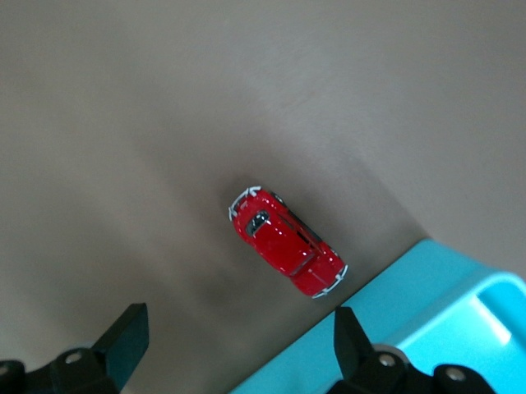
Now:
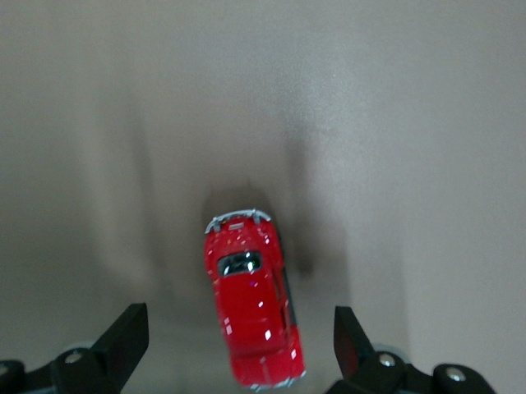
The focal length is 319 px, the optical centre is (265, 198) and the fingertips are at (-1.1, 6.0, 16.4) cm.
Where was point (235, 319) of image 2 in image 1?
[276, 255]
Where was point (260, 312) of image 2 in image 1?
[288, 242]
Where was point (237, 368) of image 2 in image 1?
[302, 288]
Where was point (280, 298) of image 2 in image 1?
[293, 227]
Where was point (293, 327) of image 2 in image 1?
[320, 242]
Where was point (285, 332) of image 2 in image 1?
[310, 244]
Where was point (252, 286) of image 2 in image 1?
[274, 231]
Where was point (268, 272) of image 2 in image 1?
[277, 217]
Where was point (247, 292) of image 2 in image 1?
[272, 235]
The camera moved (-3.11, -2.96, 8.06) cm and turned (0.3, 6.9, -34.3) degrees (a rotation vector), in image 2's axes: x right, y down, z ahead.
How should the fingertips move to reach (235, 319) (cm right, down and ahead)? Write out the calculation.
Match in image 1: (276, 255)
Lens distortion: small
Corrected for the turn = (276, 255) rotated by (-0.3, -6.9, 34.3) degrees = (205, 242)
Parallax in y = 242 - 319 = -77 px
Pixels from centre = 242 - 198 = 44 px
Depth = (focal length × move down - pixels from centre × move ahead) / parallax = (319 × (-2.96) - 44 × 8.06) / (-77) = (-944.24 - 354.64) / (-77) = -1298.88 / (-77) = 16.9 cm
Right of the camera = (x - centre x) × depth / focal length = (235 - 265) × 16.9 / 319 = -1.6 cm
Down from the camera = (y - centre y) × depth / focal length = (319 - 198) × 16.9 / 319 = 6.4 cm
Offset = (right, down, depth) - fingertips = (-1.6, 6.4, 16.9) - (-1.1, 6.0, 16.4) = (-0.5, 0.4, 0.5) cm
Between the fingers? yes
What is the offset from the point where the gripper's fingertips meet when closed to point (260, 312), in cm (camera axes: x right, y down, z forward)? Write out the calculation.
Match in image 1: (288, 242)
Lens distortion: small
Corrected for the turn = (288, 242) rotated by (-0.3, -6.9, 34.3) degrees = (222, 238)
Parallax in y = 238 - 312 = -74 px
Pixels from centre = 238 - 198 = 40 px
Depth = (focal length × move down - pixels from centre × move ahead) / parallax = (319 × (-2.96) - 40 × 8.06) / (-74) = (-944.24 - 322.4) / (-74) = -1266.64 / (-74) = 17.1 cm
Right of the camera = (x - centre x) × depth / focal length = (260 - 265) × 17.1 / 319 = -0.3 cm
Down from the camera = (y - centre y) × depth / focal length = (312 - 198) × 17.1 / 319 = 6.1 cm
Offset = (right, down, depth) - fingertips = (-0.3, 6.1, 17.1) - (-1.1, 6.0, 16.4) = (0.8, 0.1, 0.7) cm
Between the fingers? maybe
